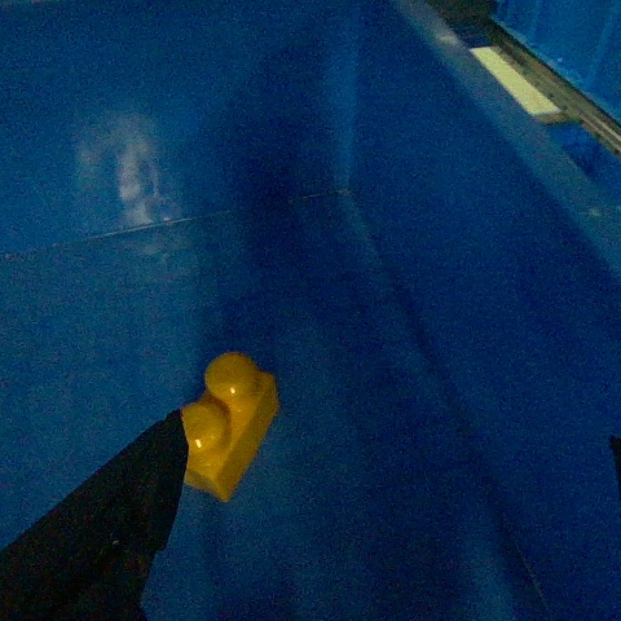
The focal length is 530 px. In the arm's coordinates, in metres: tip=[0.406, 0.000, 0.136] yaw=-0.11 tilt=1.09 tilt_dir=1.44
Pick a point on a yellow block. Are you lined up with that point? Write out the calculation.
Yellow block: pixel (228, 419)
Where the gripper would land if lowered vertically: (365, 565)
Error right in the image ≈ -0.066 m
Error up in the image ≈ 0.062 m
Image right, in the arm's axes = (cos(yaw), sin(yaw)) = (cos(-0.11), sin(-0.11)) = (0.994, -0.110)
Image up, in the arm's axes = (-sin(yaw), cos(yaw)) = (0.110, 0.994)
Move = error right × image right + error up × image up = -0.066 × (0.994, -0.110) + 0.062 × (0.110, 0.994) = (-0.059, 0.069) m
New position = tip + move = (0.406, 0.000) + (-0.059, 0.069) = (0.347, 0.069) m
Distance to move = √((-0.059)² + 0.069²) = 0.091 m
Lined up (within 0.02 m)? 0.091 ≥ 0.02, so no
